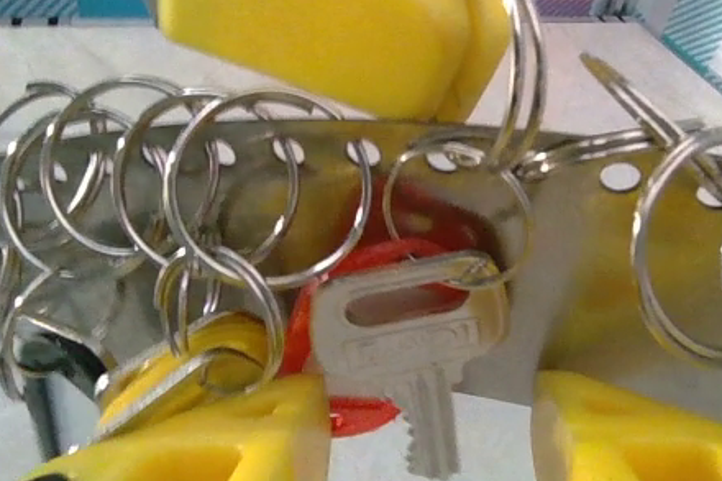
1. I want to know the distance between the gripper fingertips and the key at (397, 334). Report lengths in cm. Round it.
2 cm
